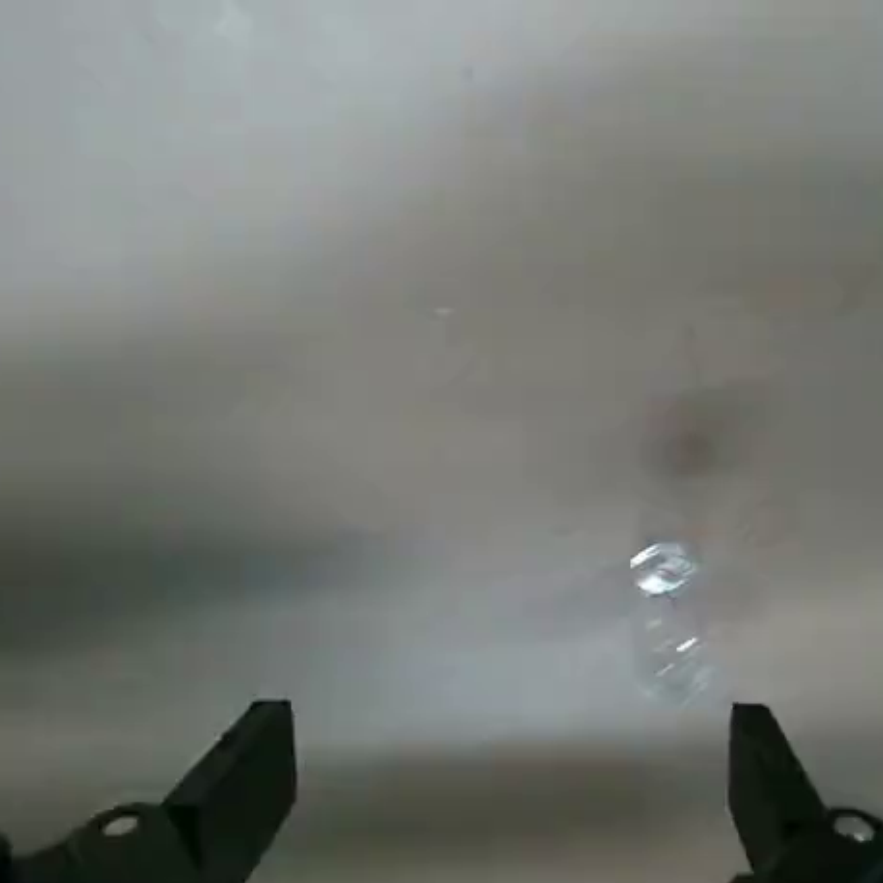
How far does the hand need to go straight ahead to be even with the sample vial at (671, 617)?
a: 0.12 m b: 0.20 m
b
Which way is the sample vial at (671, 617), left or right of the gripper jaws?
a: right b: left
a
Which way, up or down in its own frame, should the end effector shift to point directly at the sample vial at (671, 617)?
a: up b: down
b
